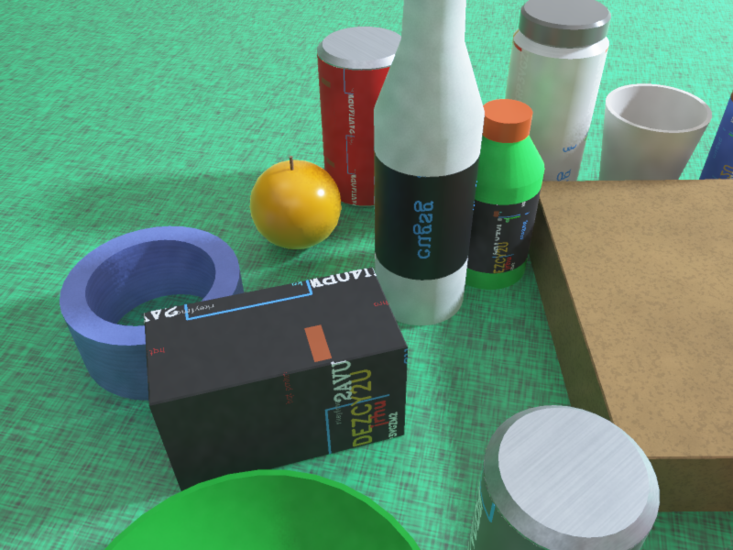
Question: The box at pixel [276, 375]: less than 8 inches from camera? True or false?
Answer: False

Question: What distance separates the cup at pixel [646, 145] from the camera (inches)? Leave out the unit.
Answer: 18.5

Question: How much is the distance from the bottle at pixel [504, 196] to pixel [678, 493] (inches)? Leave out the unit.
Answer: 7.4

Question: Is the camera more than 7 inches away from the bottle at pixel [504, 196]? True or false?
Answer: True

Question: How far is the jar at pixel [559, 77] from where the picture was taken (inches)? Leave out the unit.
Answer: 17.3

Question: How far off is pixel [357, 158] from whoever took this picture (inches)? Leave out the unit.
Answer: 19.6

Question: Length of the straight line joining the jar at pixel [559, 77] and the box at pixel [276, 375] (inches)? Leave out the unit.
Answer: 10.8

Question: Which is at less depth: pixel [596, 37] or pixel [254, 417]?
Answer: pixel [254, 417]

